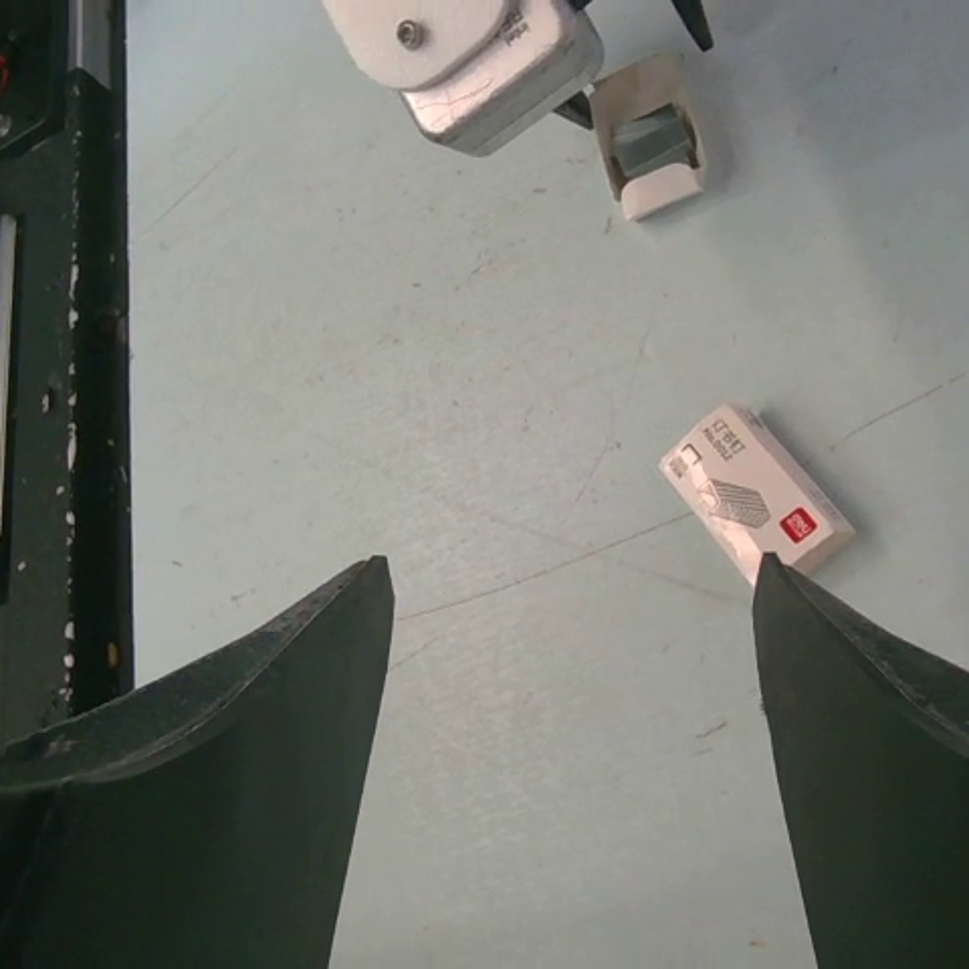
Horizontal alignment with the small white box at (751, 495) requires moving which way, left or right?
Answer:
right
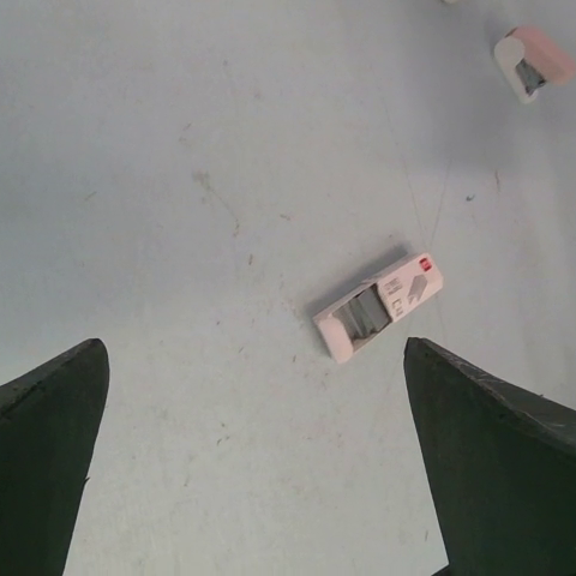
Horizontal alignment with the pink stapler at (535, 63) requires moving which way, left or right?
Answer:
right
